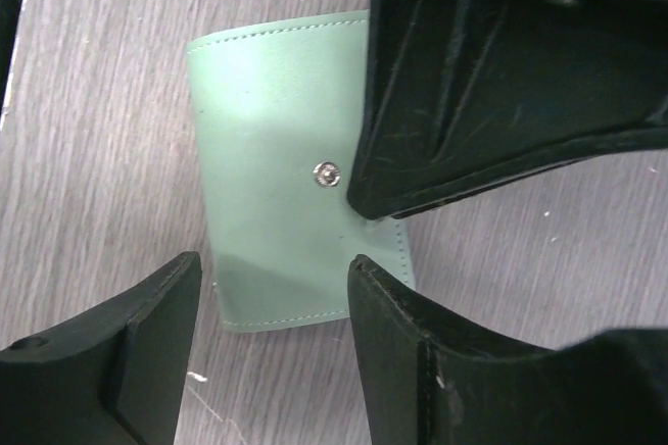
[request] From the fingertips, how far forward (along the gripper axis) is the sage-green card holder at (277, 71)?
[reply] 42 mm
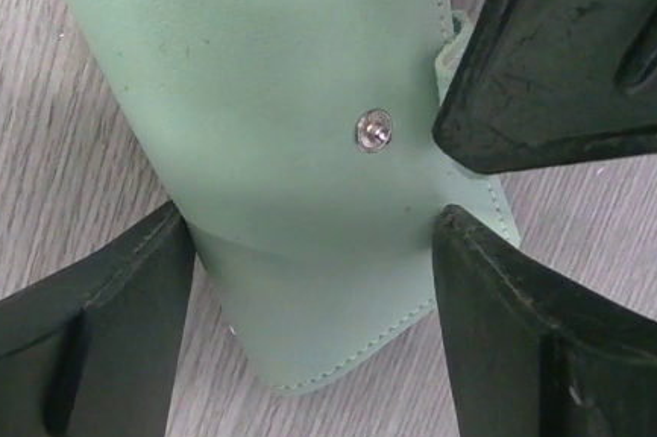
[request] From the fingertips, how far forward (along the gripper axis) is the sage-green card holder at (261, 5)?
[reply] 14 mm
